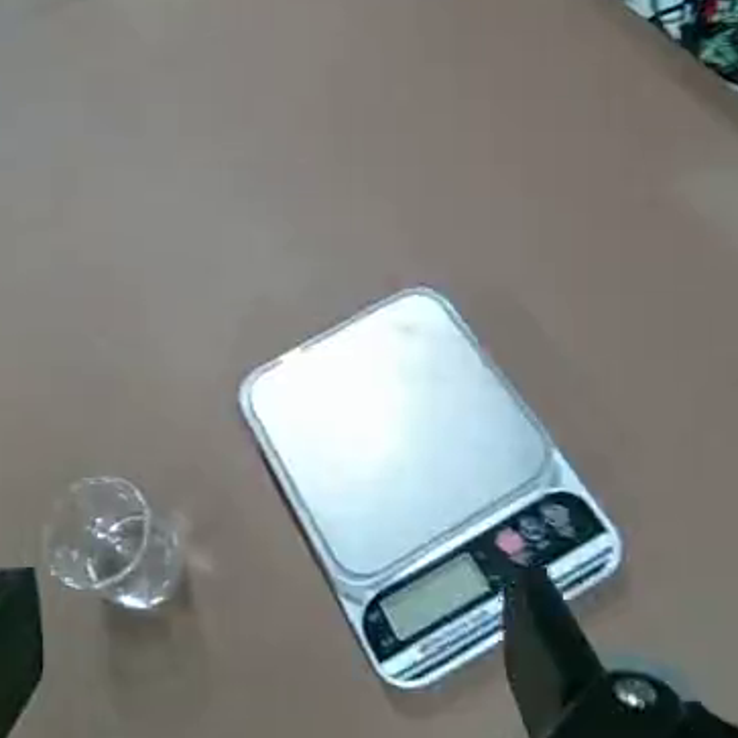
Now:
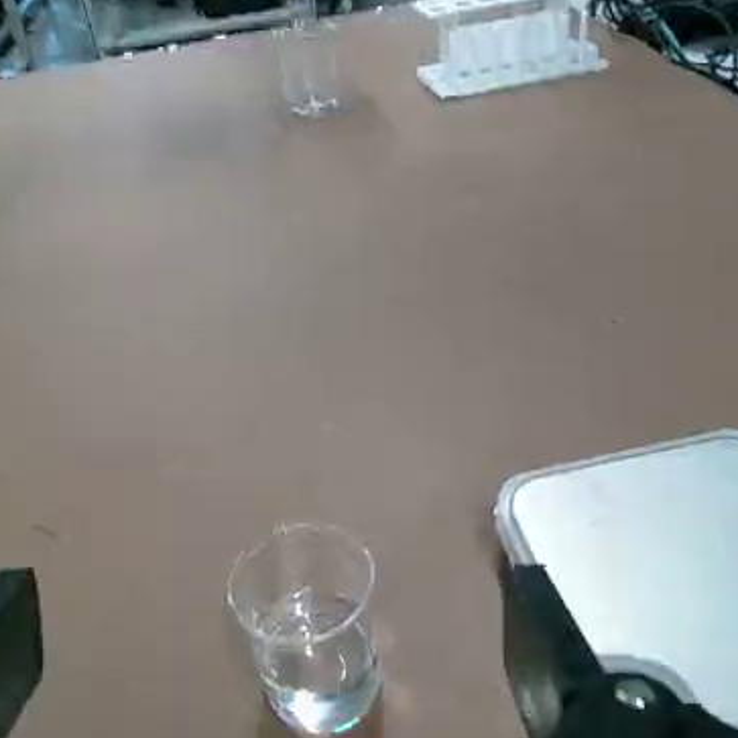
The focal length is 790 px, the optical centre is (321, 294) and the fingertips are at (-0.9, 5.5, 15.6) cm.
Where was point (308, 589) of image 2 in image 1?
[101, 519]
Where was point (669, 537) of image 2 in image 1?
[366, 402]
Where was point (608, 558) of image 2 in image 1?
[323, 430]
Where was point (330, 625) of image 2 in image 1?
[131, 546]
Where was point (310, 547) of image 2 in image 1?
[95, 495]
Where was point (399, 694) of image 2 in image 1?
[199, 559]
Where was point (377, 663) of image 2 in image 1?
[179, 542]
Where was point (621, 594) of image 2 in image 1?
[335, 459]
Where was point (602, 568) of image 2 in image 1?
[320, 440]
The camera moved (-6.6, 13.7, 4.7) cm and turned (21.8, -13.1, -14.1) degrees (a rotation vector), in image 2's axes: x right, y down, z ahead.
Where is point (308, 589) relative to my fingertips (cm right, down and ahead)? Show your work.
In image 1: (101, 519)
Lens distortion: small
Without the rotation = (101, 519) rotated by (-21.8, 13.1, 14.1) degrees = (169, 827)
Disparity in y = 827 − 589 = 238 px
Pixels from centre = 827 − 294 = 533 px
Depth = (focal length × move down − pixels from centre × move ahead) / disparity = (790 × 13.7 − 533 × 4.7) / 238 = (10823 − 2505.1) / 238 = 8317.9 / 238 = 34.9 cm
Right of the camera = (x − centre x) × depth / focal length = (308 − 321) × 34.9 / 790 = -0.6 cm
Down from the camera = (y − centre y) × depth / focal length = (589 − 294) × 34.9 / 790 = 13.0 cm
From the fingertips = (right, down, depth) − fingertips = (-0.6, 13.0, 34.9) − (-0.9, 5.5, 15.6) = (0.3, 7.5, 19.3) cm
If I closed now, would that point be between the fingertips? no
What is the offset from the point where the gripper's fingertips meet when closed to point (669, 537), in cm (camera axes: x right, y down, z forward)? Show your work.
In image 1: (366, 402)
Lens distortion: small
Without the rotation = (366, 402) rotated by (-21.8, 13.1, 14.1) degrees = (498, 787)
Disparity in y = 787 − 537 = 250 px
Pixels from centre = 787 − 294 = 493 px
Depth = (focal length × move down − pixels from centre × move ahead) / disparity = (790 × 13.7 − 493 × 4.7) / 250 = (10823 − 2317.1) / 250 = 8505.9 / 250 = 34.0 cm
Right of the camera ≈ 15.1 cm
Down from the camera ≈ 10.6 cm
From the fingertips = (right, down, depth) − fingertips = (15.1, 10.6, 34.0) − (-0.9, 5.5, 15.6) = (16.0, 5.1, 18.4) cm
If I closed now, would that point be between the fingertips? no
